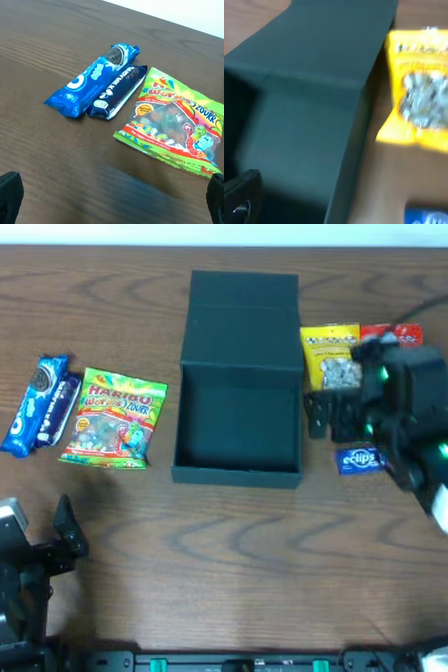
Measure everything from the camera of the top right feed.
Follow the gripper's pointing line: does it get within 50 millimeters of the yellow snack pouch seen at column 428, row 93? no
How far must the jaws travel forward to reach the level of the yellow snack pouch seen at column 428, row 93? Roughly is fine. Close to 17 centimeters.
